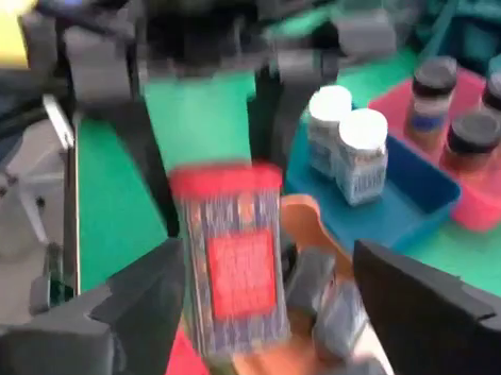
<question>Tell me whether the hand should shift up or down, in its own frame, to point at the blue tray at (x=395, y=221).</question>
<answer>Down</answer>
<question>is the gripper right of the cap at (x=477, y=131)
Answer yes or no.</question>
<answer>No</answer>
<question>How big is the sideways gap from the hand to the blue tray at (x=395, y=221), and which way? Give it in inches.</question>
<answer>Right: 6.6 inches</answer>
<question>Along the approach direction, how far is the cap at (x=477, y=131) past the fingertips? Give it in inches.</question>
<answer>8.6 inches</answer>
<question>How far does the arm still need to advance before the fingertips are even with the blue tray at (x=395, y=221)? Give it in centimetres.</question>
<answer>25.9 centimetres</answer>
